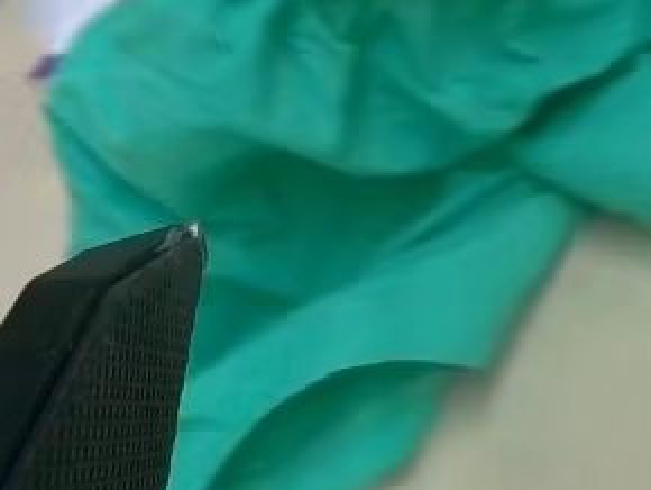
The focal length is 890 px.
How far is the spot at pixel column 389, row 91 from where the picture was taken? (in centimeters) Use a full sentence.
The camera sees the spot at pixel column 389, row 91 at a depth of 27.5 cm.
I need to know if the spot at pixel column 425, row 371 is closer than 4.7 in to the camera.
Nope
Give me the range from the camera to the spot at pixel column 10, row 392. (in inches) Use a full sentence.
Measured from the camera, the spot at pixel column 10, row 392 is 2.7 in away.
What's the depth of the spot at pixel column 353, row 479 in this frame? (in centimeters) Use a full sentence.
The camera sees the spot at pixel column 353, row 479 at a depth of 27.4 cm.
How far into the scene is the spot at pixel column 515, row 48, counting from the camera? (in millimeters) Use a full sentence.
Relative to the camera, the spot at pixel column 515, row 48 sits at a depth of 273 mm.
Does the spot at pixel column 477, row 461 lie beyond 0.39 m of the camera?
Nope
